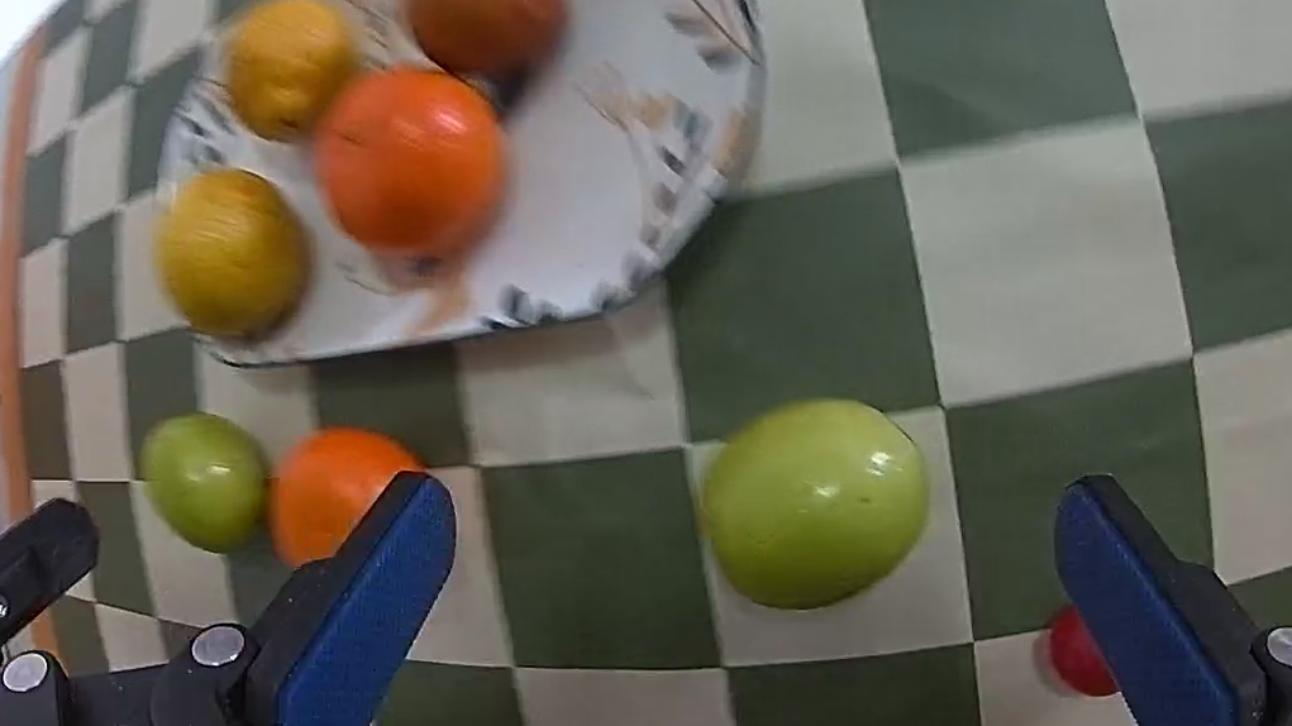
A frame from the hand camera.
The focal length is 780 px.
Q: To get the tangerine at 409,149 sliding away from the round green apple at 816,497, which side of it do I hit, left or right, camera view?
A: Right.
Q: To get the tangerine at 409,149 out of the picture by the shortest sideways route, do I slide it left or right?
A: Left.
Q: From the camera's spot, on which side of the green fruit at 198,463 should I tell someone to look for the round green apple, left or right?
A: Right.
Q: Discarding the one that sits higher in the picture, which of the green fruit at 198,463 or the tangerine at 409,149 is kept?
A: The green fruit.
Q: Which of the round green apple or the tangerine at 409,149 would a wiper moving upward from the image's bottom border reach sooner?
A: The round green apple.
